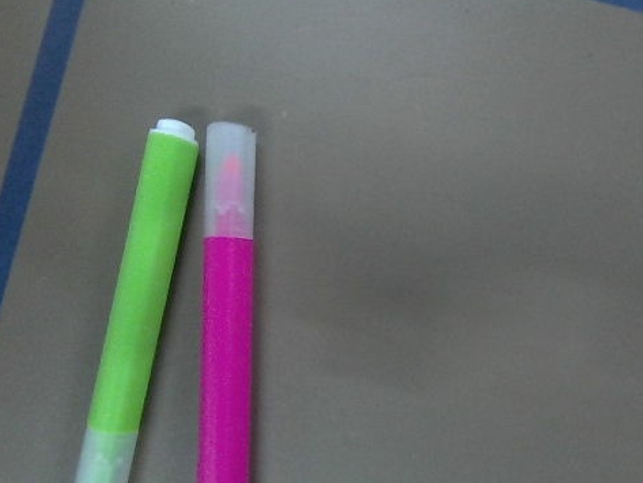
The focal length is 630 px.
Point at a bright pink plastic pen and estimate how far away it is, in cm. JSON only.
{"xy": [230, 144], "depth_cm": 19.9}
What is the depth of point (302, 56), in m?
0.212
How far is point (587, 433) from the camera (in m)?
0.207
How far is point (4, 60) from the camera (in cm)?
21.0
